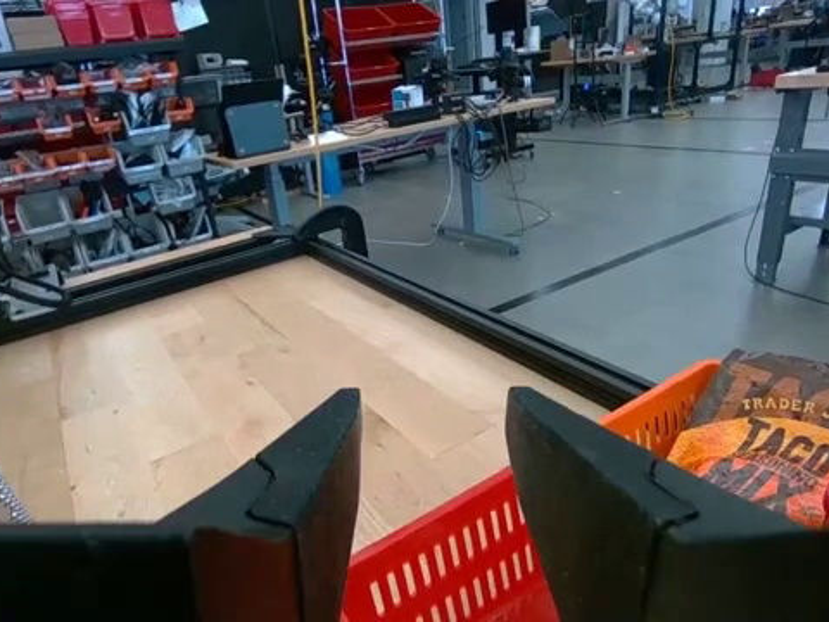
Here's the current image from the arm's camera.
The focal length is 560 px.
whats the distance to the taco seasoning packet seen at (807, 424) from the gripper fingers
21.7 cm
